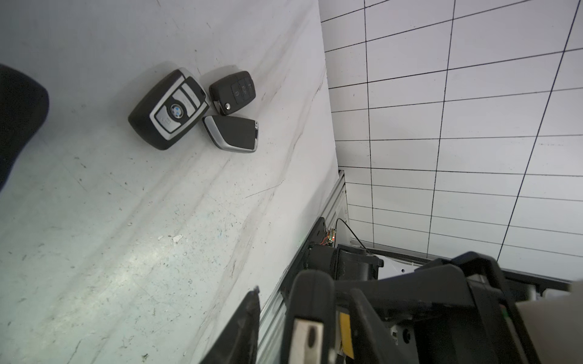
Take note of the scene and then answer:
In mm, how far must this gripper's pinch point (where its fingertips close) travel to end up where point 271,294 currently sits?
289

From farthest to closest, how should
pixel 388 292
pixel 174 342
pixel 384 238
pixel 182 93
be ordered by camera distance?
pixel 384 238, pixel 174 342, pixel 182 93, pixel 388 292

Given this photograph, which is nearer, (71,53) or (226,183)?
(71,53)

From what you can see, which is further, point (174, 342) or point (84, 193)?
point (174, 342)

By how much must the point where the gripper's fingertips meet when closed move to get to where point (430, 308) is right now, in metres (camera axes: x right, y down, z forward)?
(0.065, 0.010, 0.009)

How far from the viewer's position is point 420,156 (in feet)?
1.776

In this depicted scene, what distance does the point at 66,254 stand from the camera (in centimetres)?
13.4

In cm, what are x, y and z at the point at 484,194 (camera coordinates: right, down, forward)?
(46.8, 2.8, 52.4)

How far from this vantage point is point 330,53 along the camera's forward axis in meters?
0.515

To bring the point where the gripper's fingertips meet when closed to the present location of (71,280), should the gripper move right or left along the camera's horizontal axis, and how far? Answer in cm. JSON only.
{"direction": "left", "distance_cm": 15.4}

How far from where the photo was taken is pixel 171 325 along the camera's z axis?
7.78 inches

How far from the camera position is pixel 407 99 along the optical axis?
0.494 meters

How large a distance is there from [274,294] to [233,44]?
14.04 inches

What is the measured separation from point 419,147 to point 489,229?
0.297 m

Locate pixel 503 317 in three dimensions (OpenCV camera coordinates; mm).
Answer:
(101, 63, 102)

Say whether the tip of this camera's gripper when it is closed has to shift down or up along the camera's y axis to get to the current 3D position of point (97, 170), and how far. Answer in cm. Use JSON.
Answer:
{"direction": "up", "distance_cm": 5.9}

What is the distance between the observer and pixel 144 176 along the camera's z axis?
0.171 metres

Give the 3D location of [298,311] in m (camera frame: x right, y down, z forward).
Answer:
(-0.001, 0.038, 0.064)

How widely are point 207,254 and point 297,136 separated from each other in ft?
0.836

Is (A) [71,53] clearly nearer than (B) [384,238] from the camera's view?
Yes

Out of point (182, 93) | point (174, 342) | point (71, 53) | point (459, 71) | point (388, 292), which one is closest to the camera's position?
point (388, 292)

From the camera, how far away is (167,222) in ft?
0.624

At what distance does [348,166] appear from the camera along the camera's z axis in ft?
2.118

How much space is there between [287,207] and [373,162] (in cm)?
34.0

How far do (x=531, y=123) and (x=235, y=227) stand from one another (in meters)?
0.606

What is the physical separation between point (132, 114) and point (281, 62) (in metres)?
0.245

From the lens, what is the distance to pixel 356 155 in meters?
0.617
